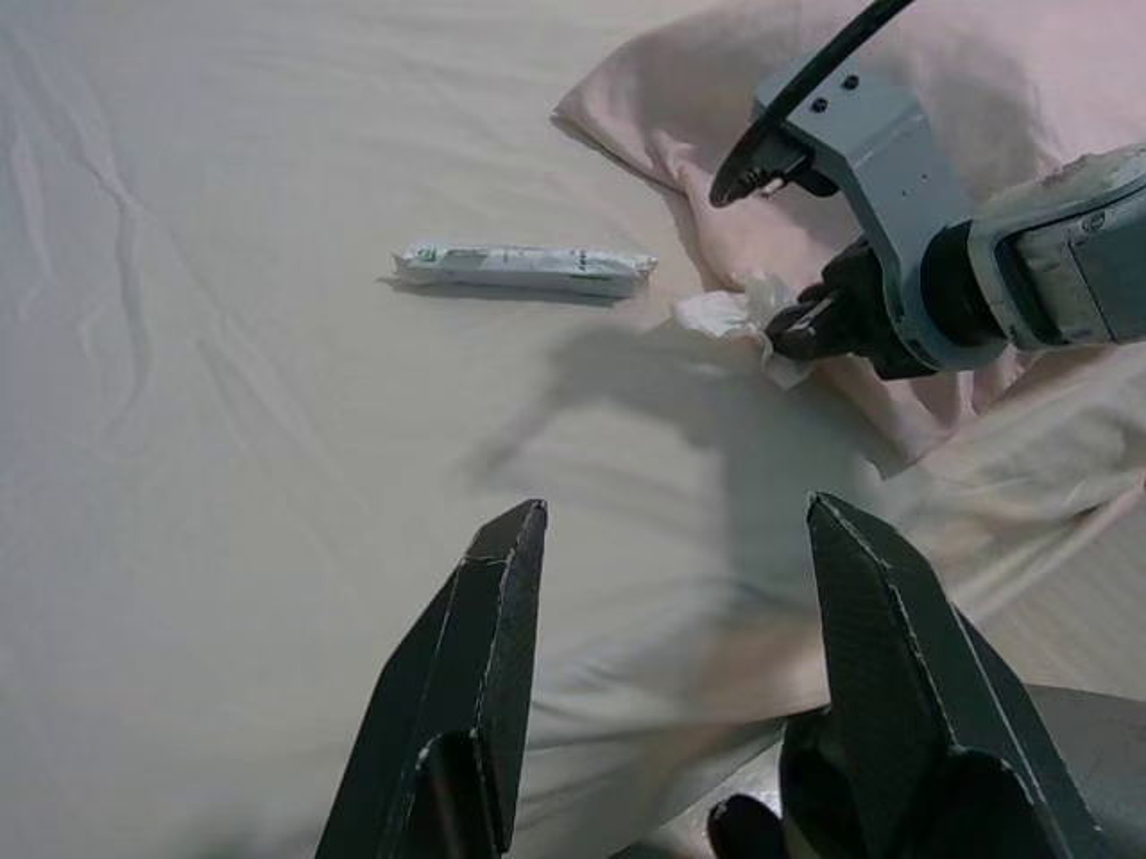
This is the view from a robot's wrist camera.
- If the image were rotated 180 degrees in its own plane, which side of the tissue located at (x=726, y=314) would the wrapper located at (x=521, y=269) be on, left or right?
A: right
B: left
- A
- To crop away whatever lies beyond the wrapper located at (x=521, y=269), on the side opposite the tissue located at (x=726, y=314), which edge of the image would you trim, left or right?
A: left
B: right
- A
